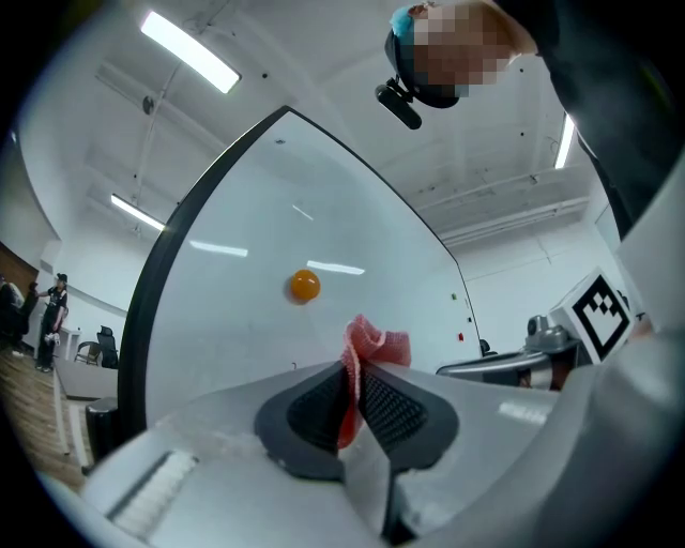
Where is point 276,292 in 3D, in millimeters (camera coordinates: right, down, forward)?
(-64, 15, 143)

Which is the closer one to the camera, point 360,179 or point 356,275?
point 356,275

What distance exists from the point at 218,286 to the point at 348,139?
2474mm

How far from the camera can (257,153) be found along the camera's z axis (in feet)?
0.60

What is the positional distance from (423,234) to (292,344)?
551mm

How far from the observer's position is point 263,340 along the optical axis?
0.12 meters

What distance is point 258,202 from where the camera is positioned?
16.1 cm

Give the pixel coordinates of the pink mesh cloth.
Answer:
(377, 344)

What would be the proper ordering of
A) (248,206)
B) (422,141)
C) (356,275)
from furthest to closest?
(422,141) > (356,275) > (248,206)

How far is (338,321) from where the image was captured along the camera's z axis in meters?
0.18

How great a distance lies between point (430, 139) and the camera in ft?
5.57

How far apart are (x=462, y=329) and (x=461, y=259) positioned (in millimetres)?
2432

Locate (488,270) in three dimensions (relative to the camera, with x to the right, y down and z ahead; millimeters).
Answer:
(2238, -104, 2069)

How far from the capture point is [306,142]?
27.2 centimetres

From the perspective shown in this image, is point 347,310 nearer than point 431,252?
Yes

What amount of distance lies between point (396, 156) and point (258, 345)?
2675 mm

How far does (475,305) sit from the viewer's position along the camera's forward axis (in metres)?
2.00

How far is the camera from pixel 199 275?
4.06 inches
